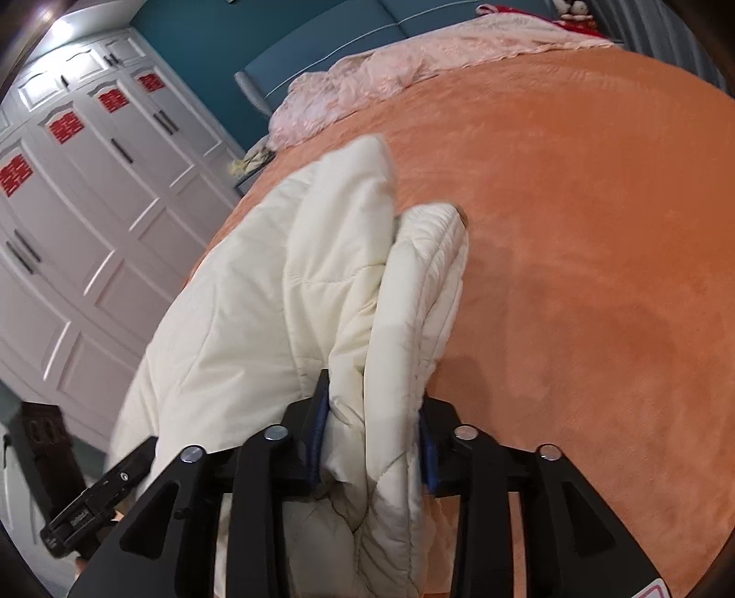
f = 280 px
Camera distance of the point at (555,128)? Its depth is about 25.9 centimeters.
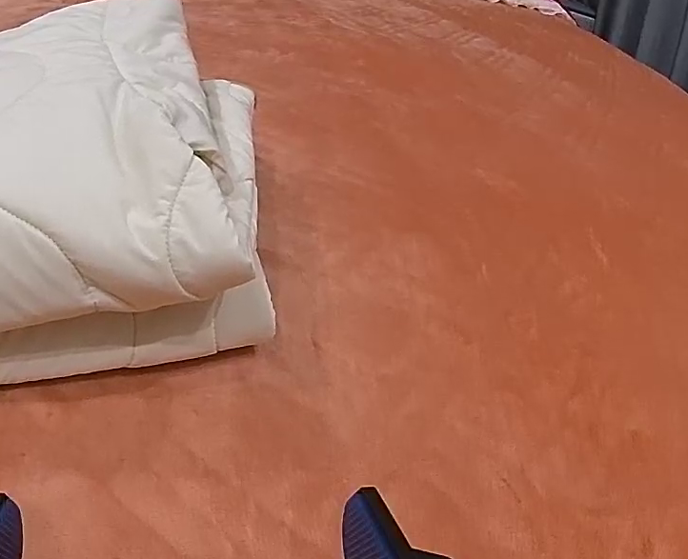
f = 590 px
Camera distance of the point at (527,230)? Its depth is about 42.9 centimeters.
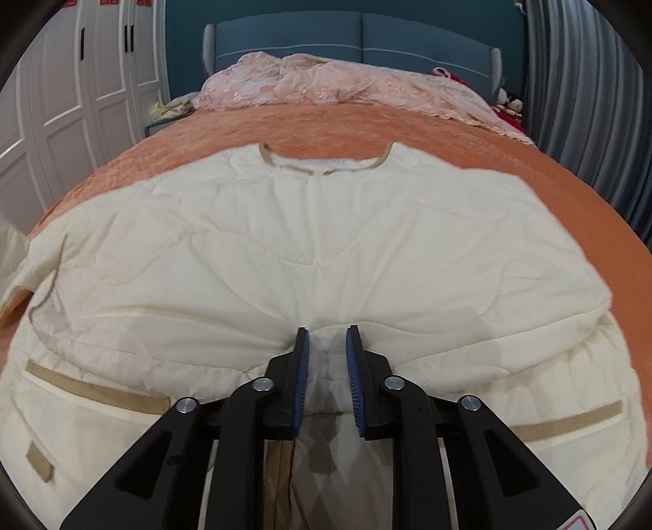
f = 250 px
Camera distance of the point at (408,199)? Its depth is about 18.4 centimeters.
